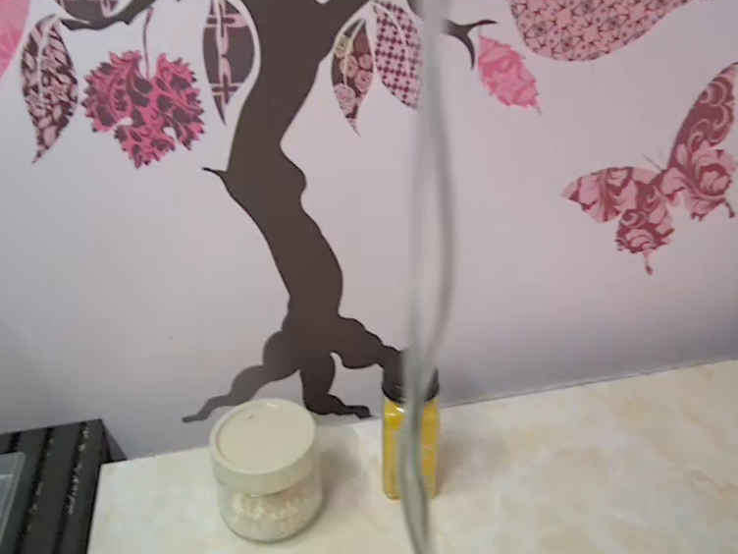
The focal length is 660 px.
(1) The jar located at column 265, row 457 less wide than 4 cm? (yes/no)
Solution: No.
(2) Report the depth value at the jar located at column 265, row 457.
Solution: Depth: 494 mm.
